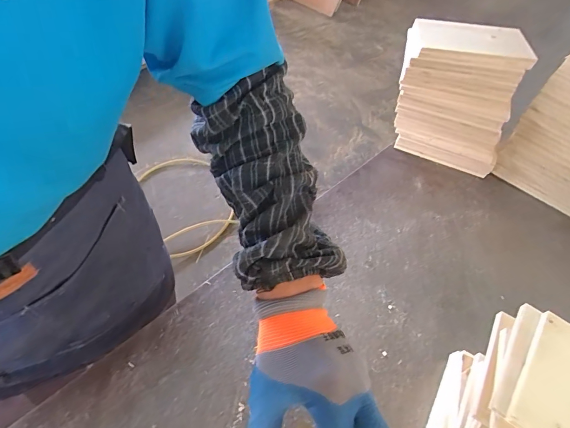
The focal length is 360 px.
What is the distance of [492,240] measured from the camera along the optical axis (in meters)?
0.623

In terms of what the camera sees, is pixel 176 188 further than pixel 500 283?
Yes

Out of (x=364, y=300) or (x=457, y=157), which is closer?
(x=364, y=300)

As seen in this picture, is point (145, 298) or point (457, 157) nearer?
point (145, 298)

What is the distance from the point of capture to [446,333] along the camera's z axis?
0.511 metres

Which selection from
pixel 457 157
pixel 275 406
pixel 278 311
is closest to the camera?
pixel 275 406

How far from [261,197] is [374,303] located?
0.897 feet

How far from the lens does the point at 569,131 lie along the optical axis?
669 mm

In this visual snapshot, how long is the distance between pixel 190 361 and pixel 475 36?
701 mm

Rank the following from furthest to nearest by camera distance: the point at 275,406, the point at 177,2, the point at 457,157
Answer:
the point at 457,157 → the point at 275,406 → the point at 177,2

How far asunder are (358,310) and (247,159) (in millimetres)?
284

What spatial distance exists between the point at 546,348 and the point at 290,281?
236 mm

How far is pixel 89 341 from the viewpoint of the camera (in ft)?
1.886

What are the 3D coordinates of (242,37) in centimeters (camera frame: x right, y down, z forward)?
(-3.5, -14.5, 30.0)

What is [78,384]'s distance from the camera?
436 mm

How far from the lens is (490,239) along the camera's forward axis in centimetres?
62.2

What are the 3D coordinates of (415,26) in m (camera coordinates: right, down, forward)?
(0.230, -0.330, 0.638)

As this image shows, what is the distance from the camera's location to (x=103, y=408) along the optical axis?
1.370 feet

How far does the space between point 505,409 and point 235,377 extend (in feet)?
0.944

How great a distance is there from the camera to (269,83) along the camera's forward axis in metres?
0.348

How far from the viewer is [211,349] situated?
1.538 feet

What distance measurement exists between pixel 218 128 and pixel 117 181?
0.182 m

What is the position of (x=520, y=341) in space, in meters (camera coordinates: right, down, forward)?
(0.217, 0.118, 0.336)
